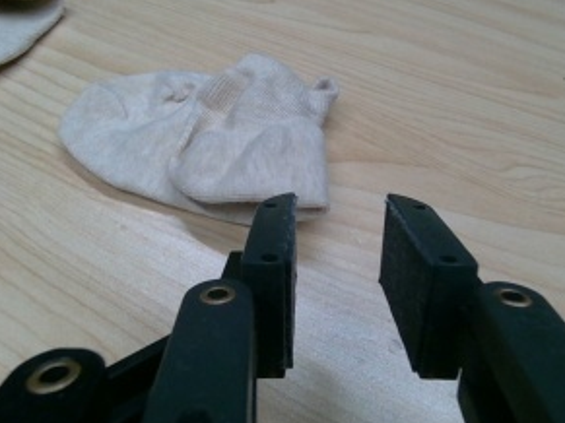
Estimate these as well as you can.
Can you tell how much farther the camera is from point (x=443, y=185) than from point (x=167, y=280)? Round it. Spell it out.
four centimetres
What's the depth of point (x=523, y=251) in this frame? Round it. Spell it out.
sixteen centimetres
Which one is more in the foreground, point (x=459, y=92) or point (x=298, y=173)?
point (x=298, y=173)
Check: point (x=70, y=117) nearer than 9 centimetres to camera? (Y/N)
N
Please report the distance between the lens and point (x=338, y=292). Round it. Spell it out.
fifteen centimetres
